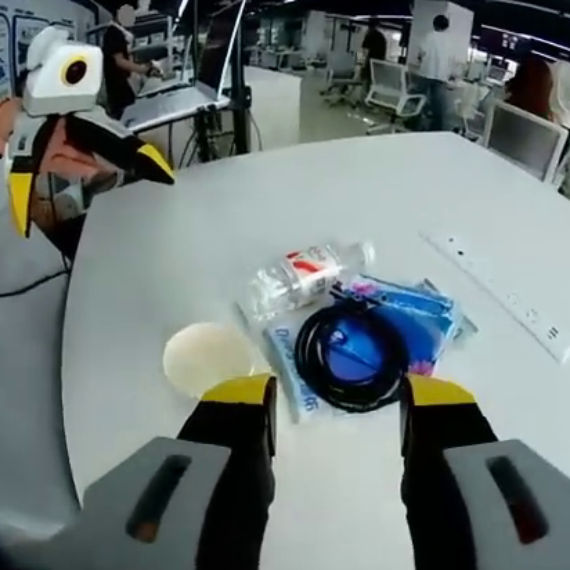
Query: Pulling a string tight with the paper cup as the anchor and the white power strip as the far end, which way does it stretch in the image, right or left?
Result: Right.
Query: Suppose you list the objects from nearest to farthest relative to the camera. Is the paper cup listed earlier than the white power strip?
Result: Yes.
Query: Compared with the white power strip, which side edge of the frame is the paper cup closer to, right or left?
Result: Left.
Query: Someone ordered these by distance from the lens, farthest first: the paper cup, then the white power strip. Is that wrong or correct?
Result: Wrong.
